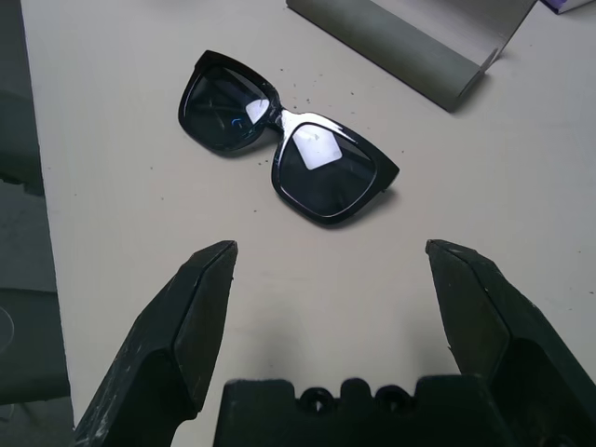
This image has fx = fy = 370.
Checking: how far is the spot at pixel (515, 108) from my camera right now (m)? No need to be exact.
Maybe 0.26 metres.

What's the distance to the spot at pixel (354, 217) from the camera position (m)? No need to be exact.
0.20 metres, roughly.

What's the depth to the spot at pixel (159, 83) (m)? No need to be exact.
It's roughly 0.23 metres from the lens.

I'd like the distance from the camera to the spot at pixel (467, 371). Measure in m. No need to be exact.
0.09 metres or so.

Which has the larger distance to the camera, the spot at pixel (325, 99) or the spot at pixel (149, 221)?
Probably the spot at pixel (325, 99).

